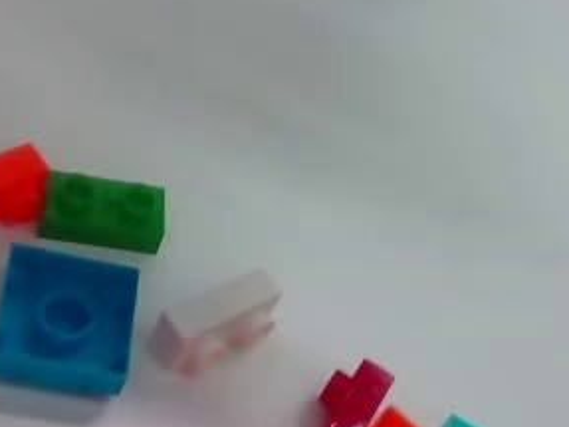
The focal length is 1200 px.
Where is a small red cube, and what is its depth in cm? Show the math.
Position in the image: (10, 179)
Endpoints: (9, 149), (9, 223)
Apparent size = 223 - 149 = 74 px
Real size ~ 1.9 cm
Depth = focal length * real size / apparent size = 1200 * 1.9 / 74 = 30.8 cm
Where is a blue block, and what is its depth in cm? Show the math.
Position in the image: (68, 306)
Endpoints: (52, 390), (79, 256)
Apparent size = sqrt((79 - 52)**2 + (390 - 256)**2) = 137 px
Real size ~ 3.4 cm
Depth = focal length * real size / apparent size = 1200 * 3.4 / 137 = 29.8 cm
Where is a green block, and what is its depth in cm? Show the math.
Position in the image: (108, 213)
Endpoints: (47, 204), (162, 220)
Apparent size = sqrt((162 - 47)**2 + (220 - 204)**2) = 116 px
Real size ~ 3.0 cm
Depth = focal length * real size / apparent size = 1200 * 3.0 / 116 = 31.0 cm
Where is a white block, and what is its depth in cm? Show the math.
Position in the image: (213, 326)
Endpoints: (155, 353), (281, 295)
Apparent size = sqrt((281 - 155)**2 + (353 - 295)**2) = 139 px
Real size ~ 3.5 cm
Depth = focal length * real size / apparent size = 1200 * 3.5 / 139 = 30.2 cm
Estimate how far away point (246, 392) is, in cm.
30.1
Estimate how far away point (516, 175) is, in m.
0.384
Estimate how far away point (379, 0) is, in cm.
42.1
